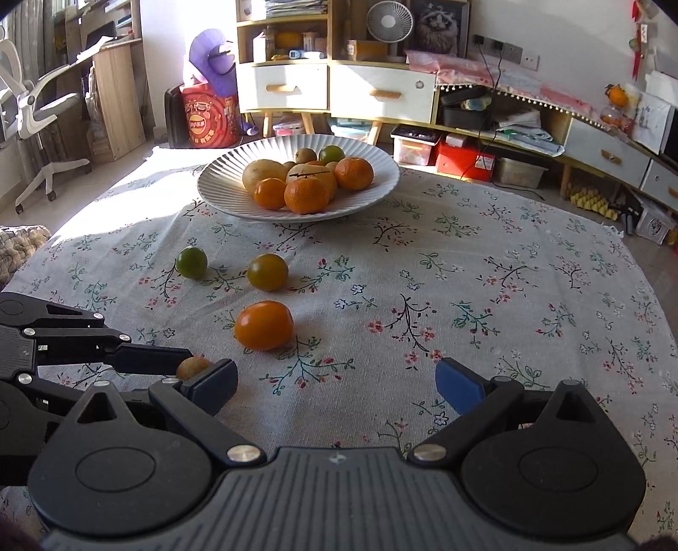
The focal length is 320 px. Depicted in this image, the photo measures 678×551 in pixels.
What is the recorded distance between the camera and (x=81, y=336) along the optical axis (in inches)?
4.92

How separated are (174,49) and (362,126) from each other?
44.96 inches

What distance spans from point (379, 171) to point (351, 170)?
4.8cm

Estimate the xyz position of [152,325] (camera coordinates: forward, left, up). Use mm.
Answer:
(203, 135, -27)

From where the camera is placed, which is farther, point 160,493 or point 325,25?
point 325,25

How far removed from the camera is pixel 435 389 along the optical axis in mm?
175

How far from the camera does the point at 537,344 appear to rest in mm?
197

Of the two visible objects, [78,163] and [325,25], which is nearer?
[325,25]

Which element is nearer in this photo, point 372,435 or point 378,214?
point 372,435

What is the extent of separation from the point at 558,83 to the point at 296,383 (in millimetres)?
1546

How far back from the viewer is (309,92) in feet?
3.31

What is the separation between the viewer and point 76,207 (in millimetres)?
1022

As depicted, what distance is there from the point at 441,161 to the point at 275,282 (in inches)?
42.57

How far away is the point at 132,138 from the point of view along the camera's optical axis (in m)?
1.44

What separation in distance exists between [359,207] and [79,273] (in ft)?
0.91

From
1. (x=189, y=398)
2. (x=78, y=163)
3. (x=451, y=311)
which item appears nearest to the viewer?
(x=189, y=398)

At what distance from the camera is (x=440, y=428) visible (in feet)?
0.52

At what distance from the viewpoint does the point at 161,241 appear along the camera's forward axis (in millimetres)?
271

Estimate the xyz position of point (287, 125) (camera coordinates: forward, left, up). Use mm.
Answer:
(1168, 201, 669)

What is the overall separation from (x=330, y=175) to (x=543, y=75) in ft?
4.44

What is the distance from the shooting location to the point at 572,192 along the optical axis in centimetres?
103.6

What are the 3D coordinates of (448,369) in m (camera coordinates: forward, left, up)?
(0.117, -0.045, -0.032)

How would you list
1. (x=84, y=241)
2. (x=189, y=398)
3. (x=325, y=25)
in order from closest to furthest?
1. (x=189, y=398)
2. (x=84, y=241)
3. (x=325, y=25)
